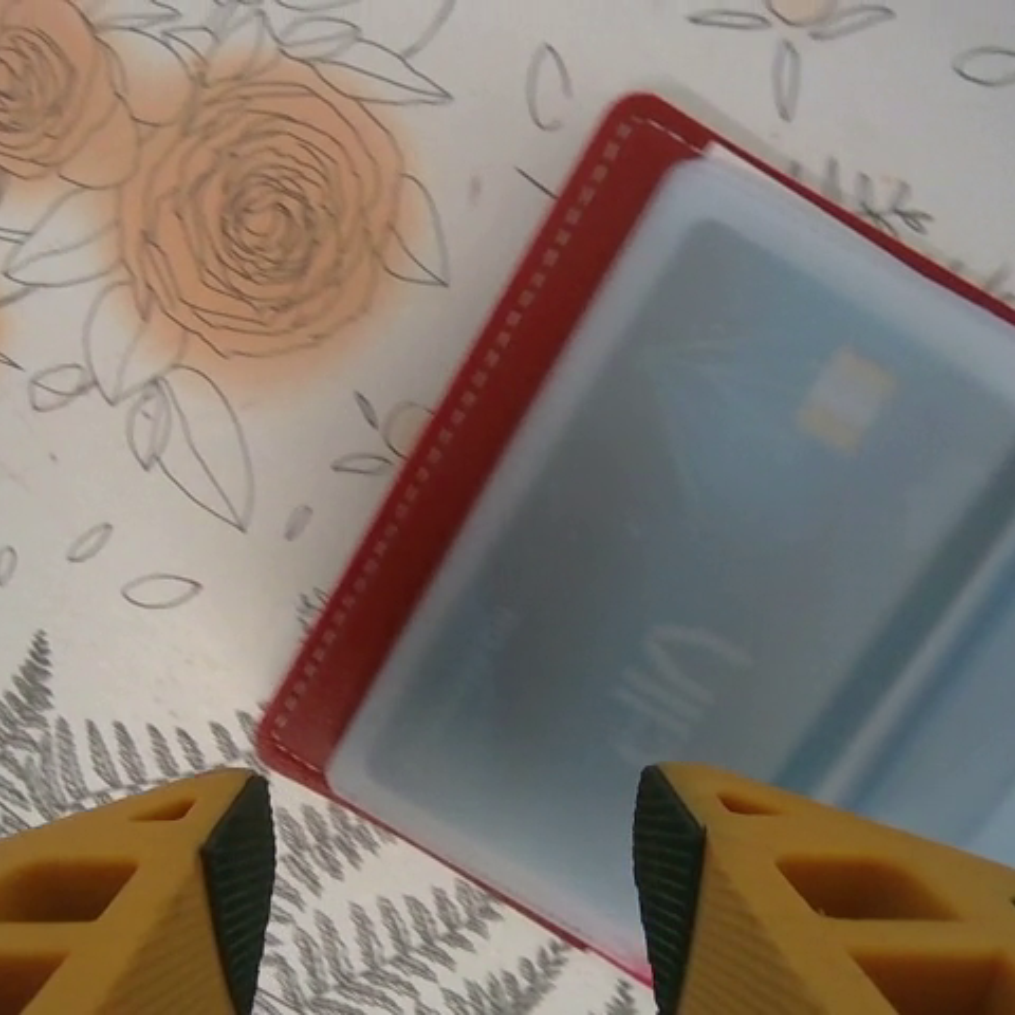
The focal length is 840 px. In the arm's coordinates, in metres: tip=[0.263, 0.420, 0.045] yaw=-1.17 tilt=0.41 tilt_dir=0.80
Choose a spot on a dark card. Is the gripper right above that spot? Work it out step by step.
Dark card: at (724, 531)
Spot straight below the gripper: (480, 741)
Offset right in the picture ≈ 0.031 m
Offset up in the picture ≈ 0.030 m
Picture right, in the arm's axes = (cos(yaw), sin(yaw)) = (cos(-1.17), sin(-1.17)) = (0.390, -0.921)
Picture up, in the arm's axes = (-sin(yaw), cos(yaw)) = (0.921, 0.390)
Move = offset right × picture right + offset up × picture up = 0.031 × (0.390, -0.921) + 0.030 × (0.921, 0.390) = (0.040, -0.017) m
New position = tip + move = (0.263, 0.420) + (0.040, -0.017) = (0.303, 0.403) m
Length of the move = √(0.040² + (-0.017)²) = 0.043 m
Lined up (within 0.02 m)? 0.043 ≥ 0.02, so no
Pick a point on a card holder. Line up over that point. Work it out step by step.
Card holder: at (409, 614)
Spot straight below the gripper: (480, 741)
Offset right in the picture ≈ -0.010 m
Offset up in the picture ≈ 0.016 m
Picture right, in the arm's axes = (cos(yaw), sin(yaw)) = (cos(-1.17), sin(-1.17)) = (0.390, -0.921)
Picture up, in the arm's axes = (-sin(yaw), cos(yaw)) = (0.921, 0.390)
Move = offset right × picture right + offset up × picture up = -0.010 × (0.390, -0.921) + 0.016 × (0.921, 0.390) = (0.011, 0.015) m
New position = tip + move = (0.263, 0.420) + (0.011, 0.015) = (0.274, 0.435) m
Length of the move = √(0.011² + 0.015²) = 0.019 m
Lined up before moving (within 0.02 m)? 0.019 < 0.02, so yes
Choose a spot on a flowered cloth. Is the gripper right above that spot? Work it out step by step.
Flowered cloth: at (28, 487)
Spot straight below the gripper: (480, 741)
Offset right in the picture ≈ -0.071 m
Offset up in the picture ≈ 0.035 m
Picture right, in the arm's axes = (cos(yaw), sin(yaw)) = (cos(-1.17), sin(-1.17)) = (0.390, -0.921)
Picture up, in the arm's axes = (-sin(yaw), cos(yaw)) = (0.921, 0.390)
Move = offset right × picture right + offset up × picture up = -0.071 × (0.390, -0.921) + 0.035 × (0.921, 0.390) = (0.005, 0.079) m
New position = tip + move = (0.263, 0.420) + (0.005, 0.079) = (0.268, 0.499) m
Length of the move = √(0.005² + 0.079²) = 0.079 m
Lined up (within 0.02 m)? 0.079 ≥ 0.02, so no
